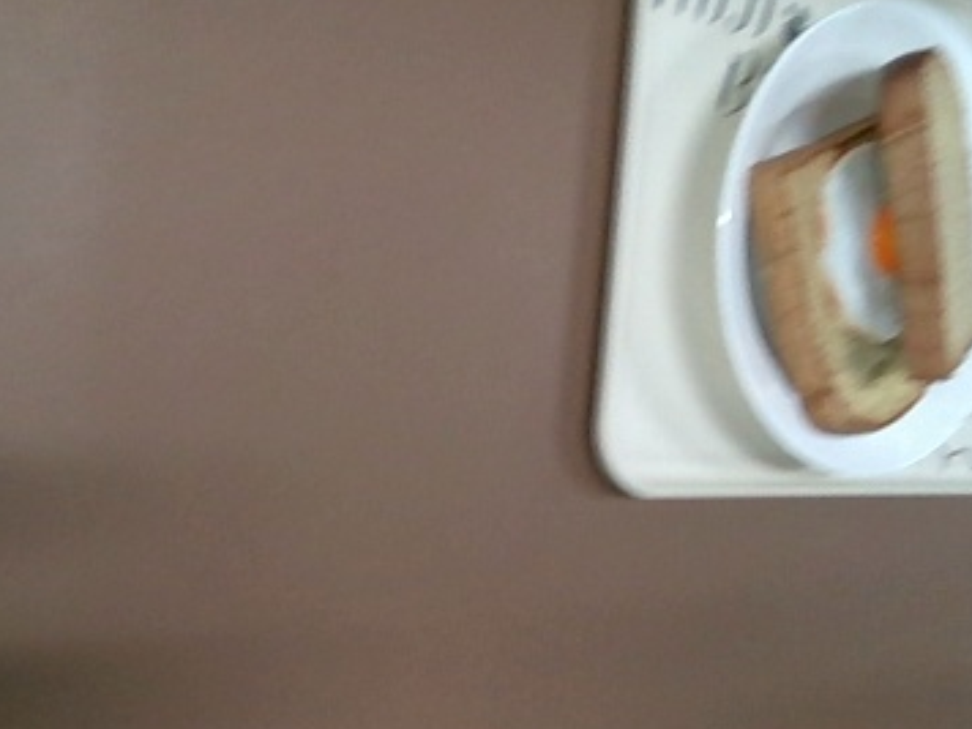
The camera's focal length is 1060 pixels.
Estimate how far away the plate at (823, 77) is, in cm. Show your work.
Real size ≈ 23.4 cm
Edges: (873, 1), (873, 473)
Size in the image = 473 - 1 = 472 px
Distance from the camera = focal length · real size / size in the image = 1060 · 23.4 / 472 = 52.6 cm
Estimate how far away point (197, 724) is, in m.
0.406
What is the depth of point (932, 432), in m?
0.578
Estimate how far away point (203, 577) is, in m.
0.401
